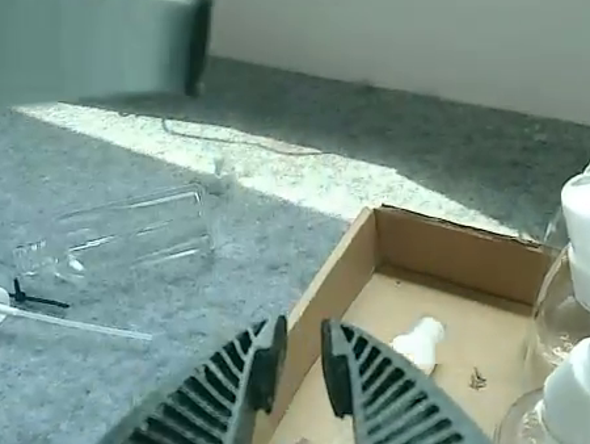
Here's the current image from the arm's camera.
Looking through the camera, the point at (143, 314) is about 33.9 centimetres away.
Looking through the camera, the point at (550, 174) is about 39.3 centimetres away.
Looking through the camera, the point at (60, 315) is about 34.5 centimetres away.
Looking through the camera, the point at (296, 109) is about 49.2 centimetres away.
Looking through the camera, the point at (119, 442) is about 8.9 centimetres away.
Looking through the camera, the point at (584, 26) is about 39.4 centimetres away.
